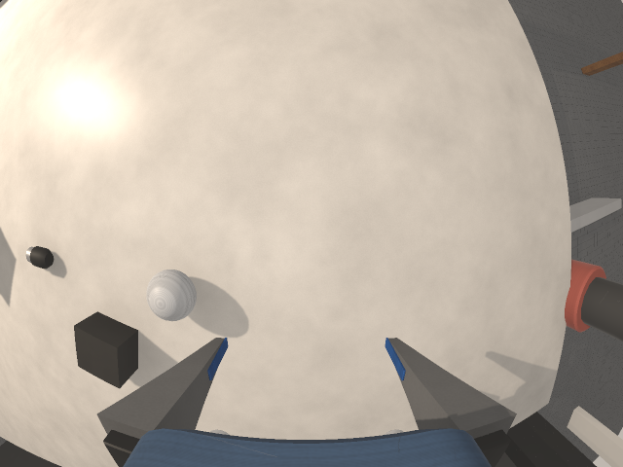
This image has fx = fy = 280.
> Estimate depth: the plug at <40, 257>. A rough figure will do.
18 cm
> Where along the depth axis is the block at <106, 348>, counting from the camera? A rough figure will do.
17 cm
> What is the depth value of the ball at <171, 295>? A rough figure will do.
17 cm
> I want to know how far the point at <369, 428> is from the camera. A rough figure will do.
23 cm
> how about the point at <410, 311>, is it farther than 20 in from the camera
no
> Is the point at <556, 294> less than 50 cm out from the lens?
yes
